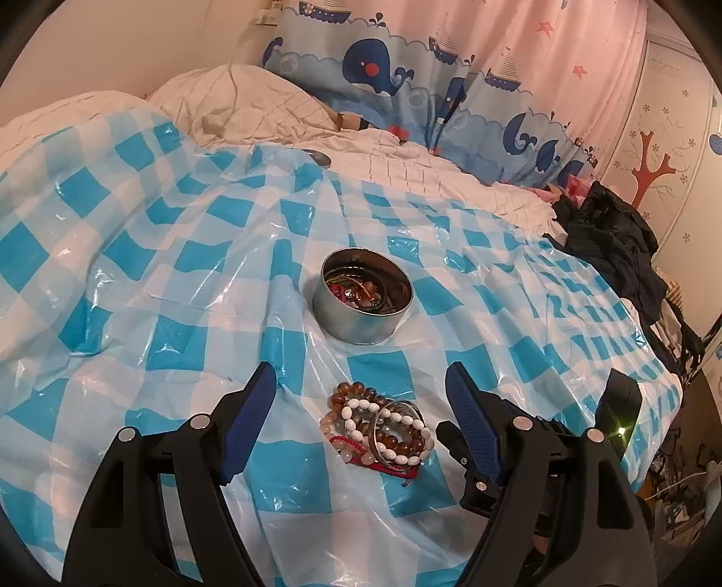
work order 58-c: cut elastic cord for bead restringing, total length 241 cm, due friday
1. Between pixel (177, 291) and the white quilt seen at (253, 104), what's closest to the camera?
pixel (177, 291)
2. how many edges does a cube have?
a cube has 12 edges.
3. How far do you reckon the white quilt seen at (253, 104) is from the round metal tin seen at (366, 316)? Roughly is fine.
32 inches
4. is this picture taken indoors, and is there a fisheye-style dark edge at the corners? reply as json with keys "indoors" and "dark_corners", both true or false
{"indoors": true, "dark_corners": true}
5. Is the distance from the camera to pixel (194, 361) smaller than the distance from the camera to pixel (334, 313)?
yes
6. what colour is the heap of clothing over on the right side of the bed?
mostly black
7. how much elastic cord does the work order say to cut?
241 cm
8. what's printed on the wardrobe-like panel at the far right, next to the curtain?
a reddish-brown tree with small flowers
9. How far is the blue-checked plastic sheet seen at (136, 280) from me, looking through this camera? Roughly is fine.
9 inches
